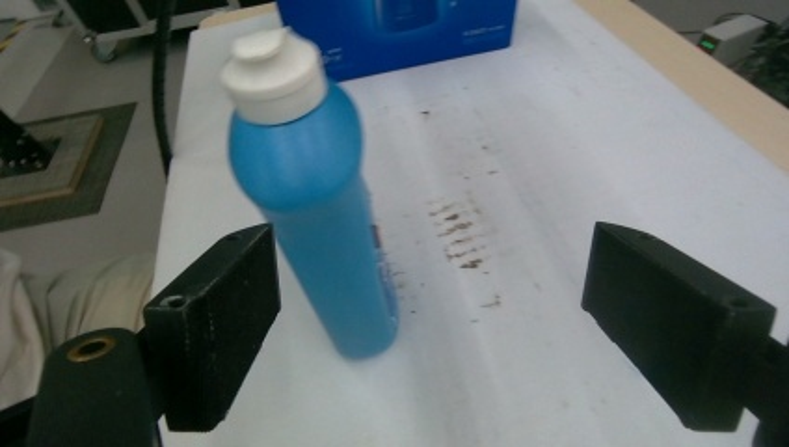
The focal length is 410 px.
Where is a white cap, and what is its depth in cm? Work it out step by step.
Pixel: (272, 73)
Edges: (226, 88), (320, 65)
Apparent size = √((320 - 226)² + (88 - 65)²) = 97 px
Physical size ≈ 3.0 cm
Distance = focal length × physical size / apparent size = 410 × 3.0 / 97 = 12.7 cm
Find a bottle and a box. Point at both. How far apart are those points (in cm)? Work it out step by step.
Bottle: pixel (294, 121), depth ≈ 13.2 cm
Box: pixel (376, 36), depth ≈ 42.3 cm
Difference in the image plane ≈ 16.3 cm
Depth difference = 42.3 - 13.2 = 29.1 cm
Distance = √(difference in the image plane² + depth difference²) = √(16.3² + 29.1²) = 33.4 cm
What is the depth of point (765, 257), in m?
0.28
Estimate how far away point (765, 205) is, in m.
0.30
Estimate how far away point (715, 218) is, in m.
0.30
